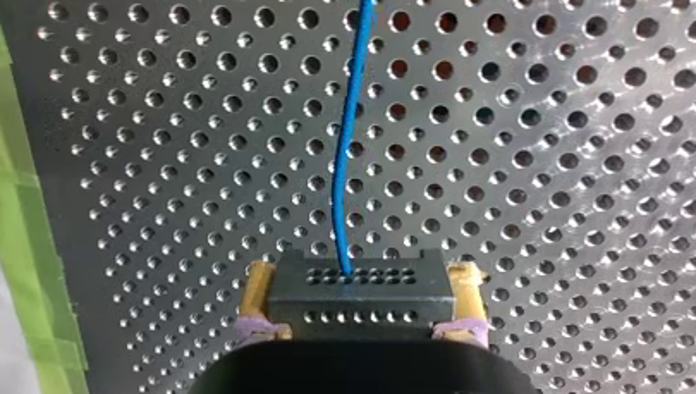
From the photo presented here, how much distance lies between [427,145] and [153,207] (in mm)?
153

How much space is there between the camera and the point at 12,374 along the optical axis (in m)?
0.377

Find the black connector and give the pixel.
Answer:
(361,289)

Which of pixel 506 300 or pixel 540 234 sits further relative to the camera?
pixel 506 300

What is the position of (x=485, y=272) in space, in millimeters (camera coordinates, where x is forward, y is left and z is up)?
(272, -73, -40)

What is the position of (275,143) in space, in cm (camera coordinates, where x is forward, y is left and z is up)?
(26.0, 3.6, 2.7)

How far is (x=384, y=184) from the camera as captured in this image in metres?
0.257

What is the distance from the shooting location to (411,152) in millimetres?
248

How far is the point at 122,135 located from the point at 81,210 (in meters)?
0.058

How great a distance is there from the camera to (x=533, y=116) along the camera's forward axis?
9.20 inches

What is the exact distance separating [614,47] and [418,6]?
8.3 centimetres

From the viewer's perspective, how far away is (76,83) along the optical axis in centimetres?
25.9

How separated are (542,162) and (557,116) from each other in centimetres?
2.3

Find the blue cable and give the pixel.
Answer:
(348, 148)

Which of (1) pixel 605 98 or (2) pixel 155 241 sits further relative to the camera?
(2) pixel 155 241

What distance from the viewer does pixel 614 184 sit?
0.238 m

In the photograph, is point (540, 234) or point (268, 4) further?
point (540, 234)

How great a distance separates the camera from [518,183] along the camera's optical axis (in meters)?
0.245

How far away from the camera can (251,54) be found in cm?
23.7
